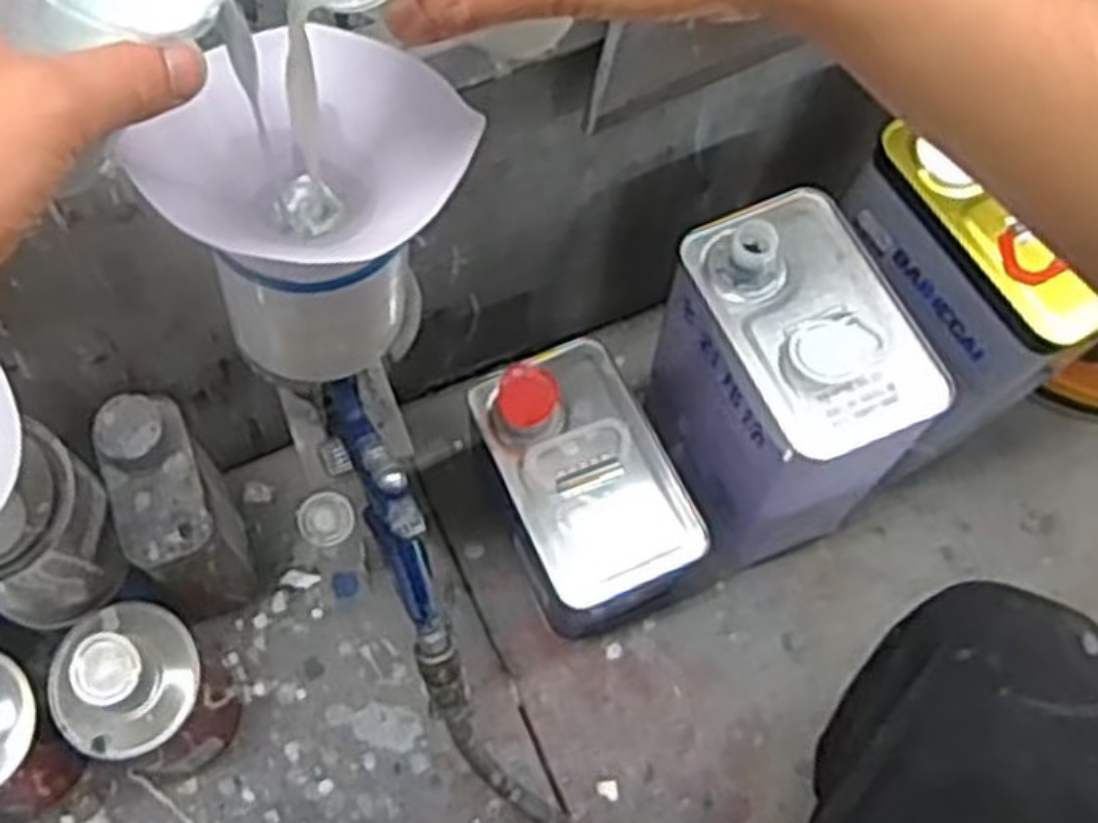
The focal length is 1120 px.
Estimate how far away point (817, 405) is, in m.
0.747
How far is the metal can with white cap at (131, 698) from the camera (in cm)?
78.7
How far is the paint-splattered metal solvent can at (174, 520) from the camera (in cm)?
82.2
